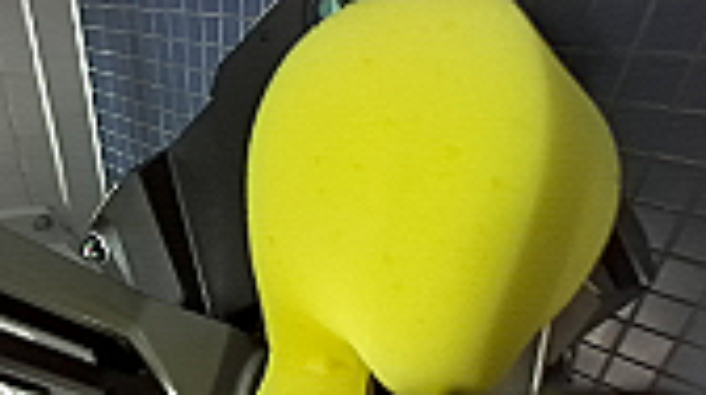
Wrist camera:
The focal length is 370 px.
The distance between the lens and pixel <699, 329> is 43 centimeters.
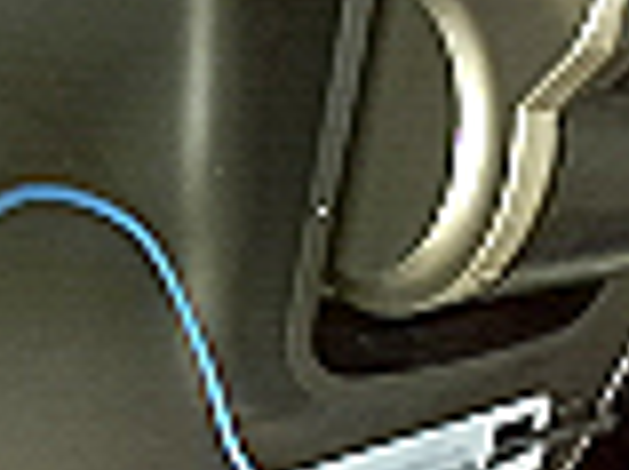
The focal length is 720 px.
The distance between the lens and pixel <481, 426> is 38 centimeters.
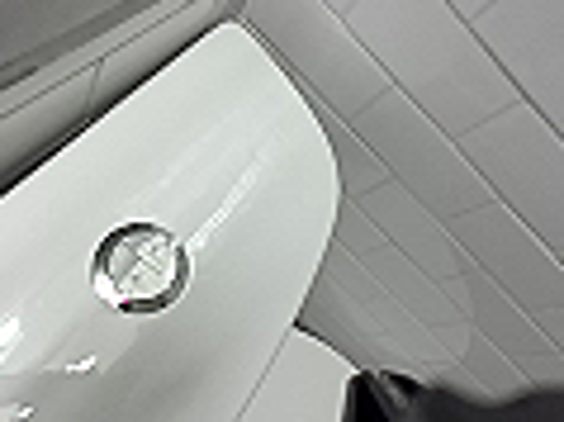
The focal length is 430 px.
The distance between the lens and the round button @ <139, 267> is 27 centimeters.
